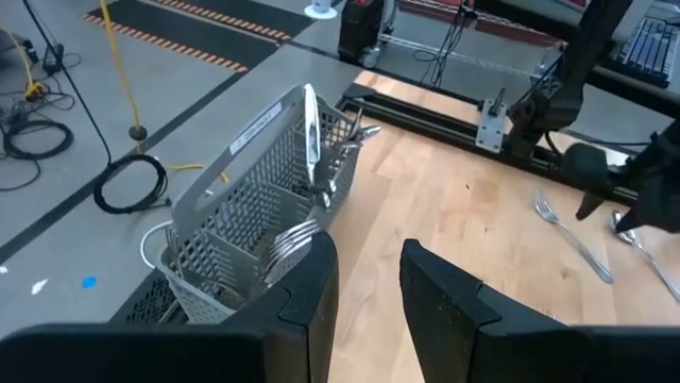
Looking at this photo, what's the depth of the point at (548, 180)?
Options: 321.5 cm | 31.0 cm | 67.6 cm | 147.4 cm
=> 67.6 cm
If you measured from the camera, how much farther would the point at (182, 168) be than the point at (510, 150)?
Options: 330.7 cm | 98.3 cm | 220.7 cm | 147.2 cm
=> 98.3 cm
How far is the point at (548, 180) to the point at (510, 150)?
Options: 9.5 cm | 20.5 cm | 13.9 cm
=> 9.5 cm
Which is the more faraway one, the point at (430, 161) or the point at (511, 49)?
Options: the point at (511, 49) | the point at (430, 161)
=> the point at (511, 49)
I need to know: is the point at (439, 268) over 3.7 cm from the camera?
Options: No | Yes
=> Yes
The point at (396, 18) — depth?
Options: 512.5 cm | 260.0 cm
=> 260.0 cm
The point at (511, 49) from the point at (182, 168), distance?
Options: 555.8 cm | 257.5 cm | 1199.9 cm | 2590.2 cm
=> 257.5 cm
Any idea how far the point at (430, 161) is from the point at (439, 268)?
Options: 35.5 cm | 61.6 cm
=> 61.6 cm
